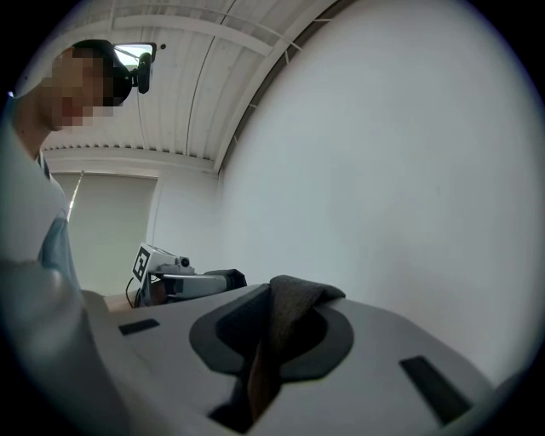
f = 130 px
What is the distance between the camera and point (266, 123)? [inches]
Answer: 36.2
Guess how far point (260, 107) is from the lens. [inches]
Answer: 44.3
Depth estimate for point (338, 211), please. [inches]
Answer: 15.1
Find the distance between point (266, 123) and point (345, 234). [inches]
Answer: 41.2
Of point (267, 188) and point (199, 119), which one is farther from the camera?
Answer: point (199, 119)
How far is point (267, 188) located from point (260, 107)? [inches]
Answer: 42.3
